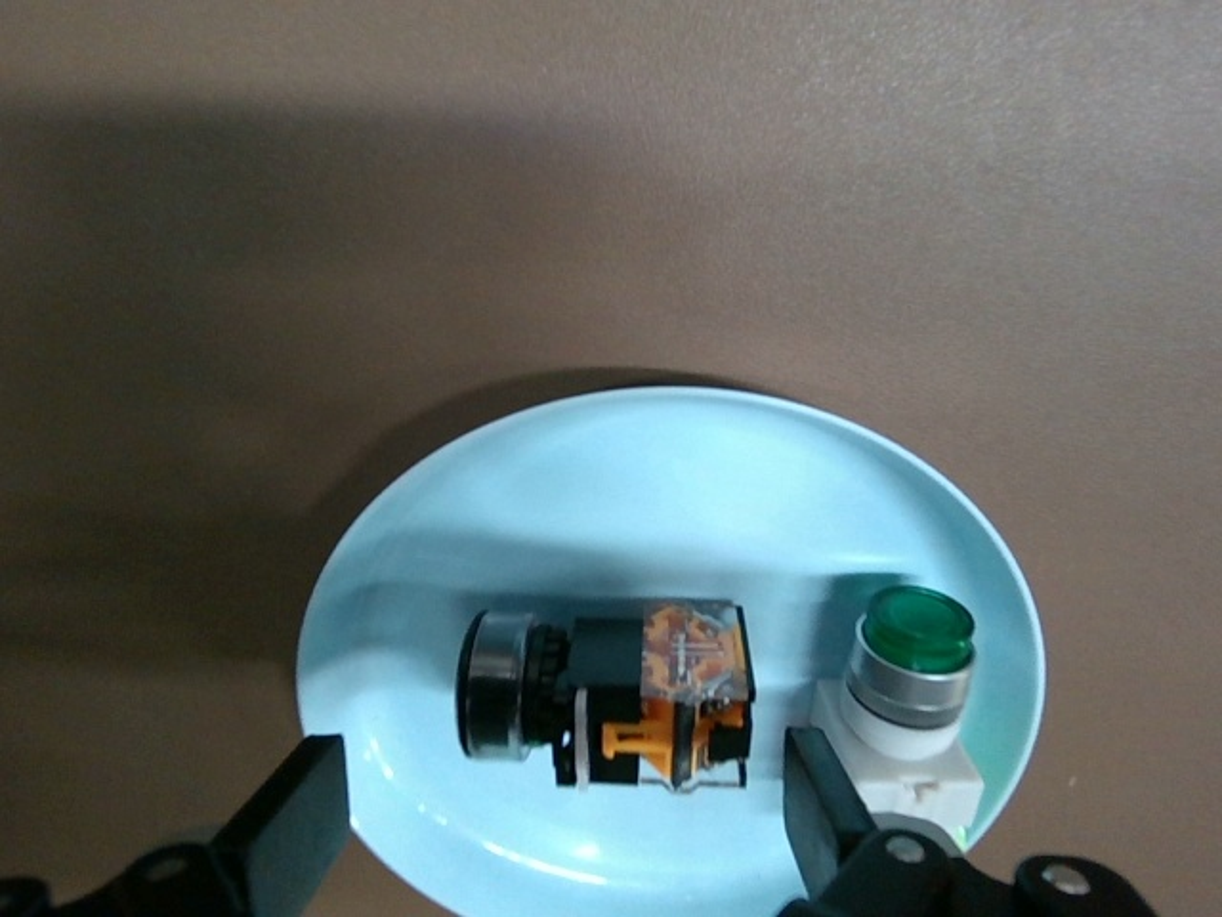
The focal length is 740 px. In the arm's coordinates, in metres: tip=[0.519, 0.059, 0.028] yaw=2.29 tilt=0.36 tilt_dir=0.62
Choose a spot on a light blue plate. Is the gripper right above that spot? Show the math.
Light blue plate: at (757, 501)
Where the gripper would land: (570, 746)
Offset right in the picture ≈ 0.043 m
Offset up in the picture ≈ 0.043 m
Picture right, in the arm's axes = (cos(yaw), sin(yaw)) = (cos(2.29), sin(2.29)) = (-0.659, 0.752)
Picture up, in the arm's axes = (-sin(yaw), cos(yaw)) = (-0.752, -0.659)
Move = offset right × picture right + offset up × picture up = 0.043 × (-0.659, 0.752) + 0.043 × (-0.752, -0.659) = (-0.061, 0.004) m
New position = tip + move = (0.519, 0.059) + (-0.061, 0.004) = (0.458, 0.063) m
Length of the move = √((-0.061)² + 0.004²) = 0.061 m
Lined up (within 0.02 m)? 0.061 ≥ 0.02, so no
